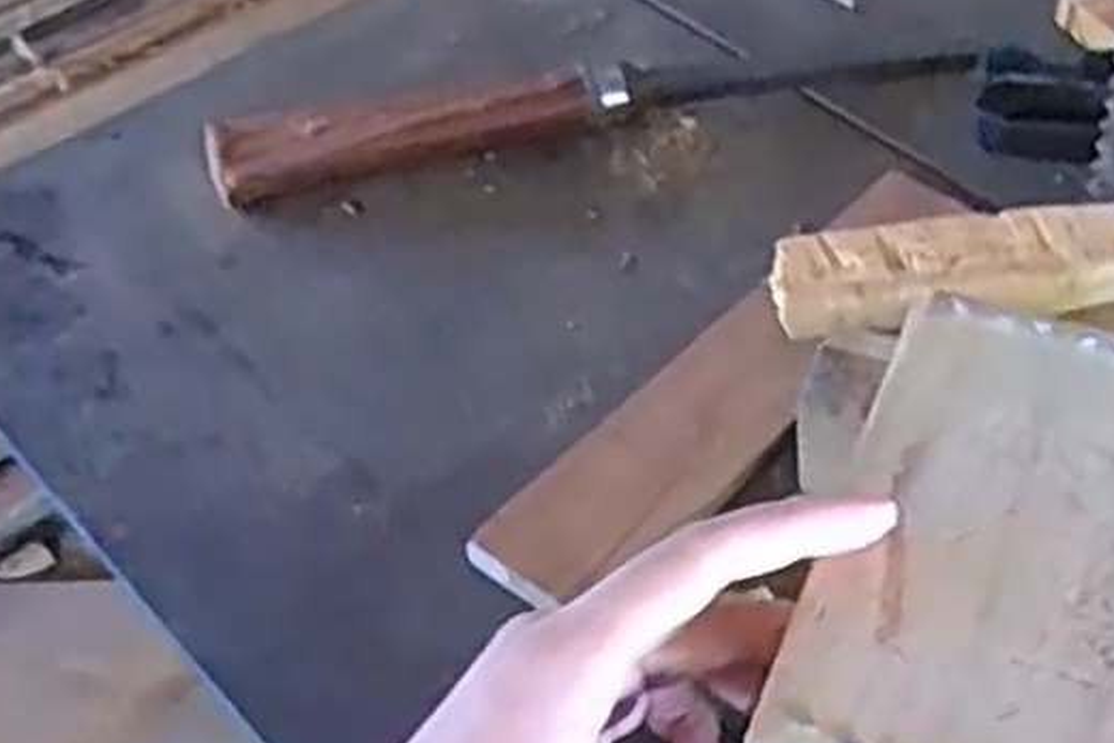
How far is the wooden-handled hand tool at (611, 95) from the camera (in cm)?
56.7
